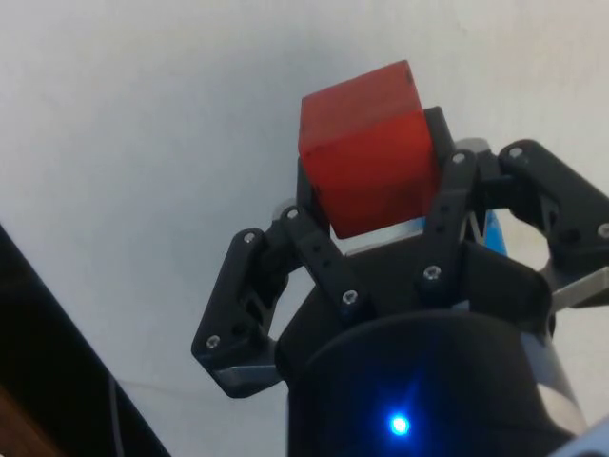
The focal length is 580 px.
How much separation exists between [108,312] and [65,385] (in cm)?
21.4

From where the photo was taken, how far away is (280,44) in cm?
37.3

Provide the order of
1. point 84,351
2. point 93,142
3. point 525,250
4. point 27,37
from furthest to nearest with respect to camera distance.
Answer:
point 84,351 → point 525,250 → point 93,142 → point 27,37

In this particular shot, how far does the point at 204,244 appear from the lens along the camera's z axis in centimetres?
49.5

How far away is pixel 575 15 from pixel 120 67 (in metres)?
0.289

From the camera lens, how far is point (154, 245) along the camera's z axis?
50.0cm

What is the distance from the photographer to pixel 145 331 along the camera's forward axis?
1.903 feet

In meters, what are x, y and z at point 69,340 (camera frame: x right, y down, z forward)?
(-0.254, 0.109, 0.626)

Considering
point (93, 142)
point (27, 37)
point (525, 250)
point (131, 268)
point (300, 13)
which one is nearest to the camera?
point (300, 13)

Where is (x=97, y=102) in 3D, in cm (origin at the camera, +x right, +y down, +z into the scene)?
(-14.8, -9.7, 41.3)

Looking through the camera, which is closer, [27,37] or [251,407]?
[27,37]

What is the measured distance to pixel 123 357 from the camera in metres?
0.612

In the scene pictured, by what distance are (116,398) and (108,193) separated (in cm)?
30.1

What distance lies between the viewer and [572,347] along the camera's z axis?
540 mm

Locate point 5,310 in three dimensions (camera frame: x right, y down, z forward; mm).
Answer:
(-299, 72, 580)

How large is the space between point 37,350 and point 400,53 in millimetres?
527

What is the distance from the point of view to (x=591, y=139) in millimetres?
397

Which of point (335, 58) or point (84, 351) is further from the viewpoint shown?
point (84, 351)

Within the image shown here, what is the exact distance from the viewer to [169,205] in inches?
18.47

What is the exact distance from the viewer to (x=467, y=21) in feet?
1.156

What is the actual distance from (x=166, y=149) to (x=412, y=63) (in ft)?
0.618

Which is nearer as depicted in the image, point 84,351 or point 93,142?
point 93,142

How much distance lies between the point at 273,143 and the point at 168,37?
0.326ft
